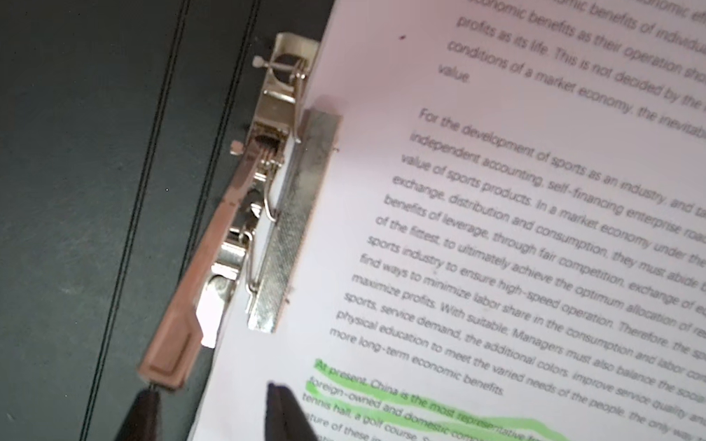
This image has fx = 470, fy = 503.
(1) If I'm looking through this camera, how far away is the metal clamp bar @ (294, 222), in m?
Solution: 0.155 metres
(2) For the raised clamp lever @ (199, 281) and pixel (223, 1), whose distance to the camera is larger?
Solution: Pixel (223, 1)
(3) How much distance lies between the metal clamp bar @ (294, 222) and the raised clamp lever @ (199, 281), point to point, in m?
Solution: 0.054 metres
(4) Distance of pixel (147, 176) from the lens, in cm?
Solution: 14.0 centimetres
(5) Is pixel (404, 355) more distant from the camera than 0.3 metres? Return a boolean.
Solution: False
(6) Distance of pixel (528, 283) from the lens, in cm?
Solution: 17.8 centimetres
